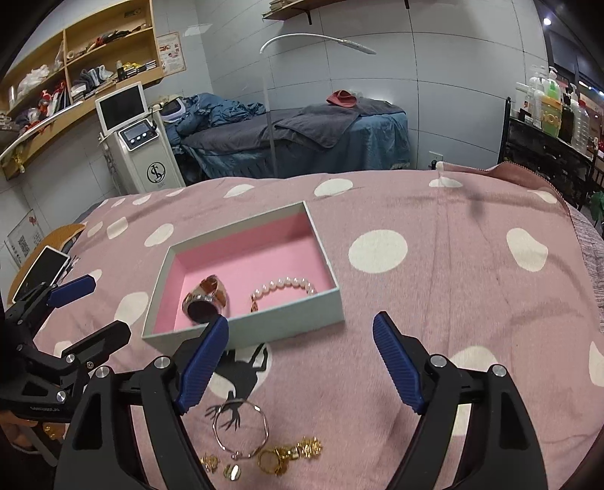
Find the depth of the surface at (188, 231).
38.8 centimeters

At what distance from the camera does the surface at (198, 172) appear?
168.2 centimeters

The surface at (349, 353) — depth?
17.8 centimeters

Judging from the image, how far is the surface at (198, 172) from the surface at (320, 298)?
187.0 centimeters

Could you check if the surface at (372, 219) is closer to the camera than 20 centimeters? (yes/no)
no

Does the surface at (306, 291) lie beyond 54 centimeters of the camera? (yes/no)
no

